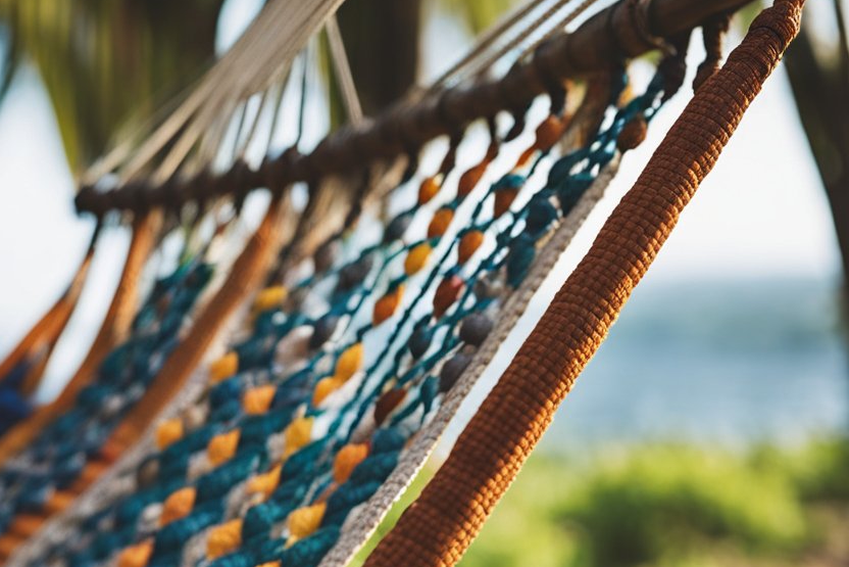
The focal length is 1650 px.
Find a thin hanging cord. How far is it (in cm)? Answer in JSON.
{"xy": [343, 72], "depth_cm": 191.0}
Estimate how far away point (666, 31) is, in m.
1.451
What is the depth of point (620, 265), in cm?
129.5
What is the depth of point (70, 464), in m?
1.964
